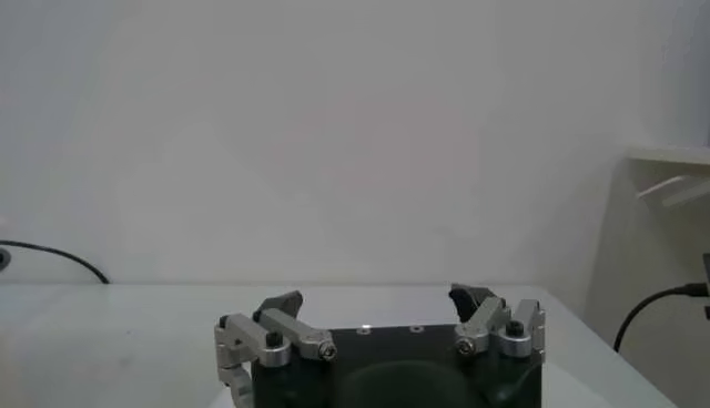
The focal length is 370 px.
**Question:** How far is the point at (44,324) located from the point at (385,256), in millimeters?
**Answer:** I get 478 mm.

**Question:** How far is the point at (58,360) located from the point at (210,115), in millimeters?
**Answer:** I get 359 mm.

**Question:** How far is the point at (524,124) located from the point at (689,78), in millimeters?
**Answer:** I get 223 mm.

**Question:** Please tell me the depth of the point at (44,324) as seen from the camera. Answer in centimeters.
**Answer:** The depth is 48.1 cm.

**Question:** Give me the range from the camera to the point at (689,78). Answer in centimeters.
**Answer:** 49.4 cm or so.

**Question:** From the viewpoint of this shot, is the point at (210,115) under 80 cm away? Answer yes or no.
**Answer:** yes

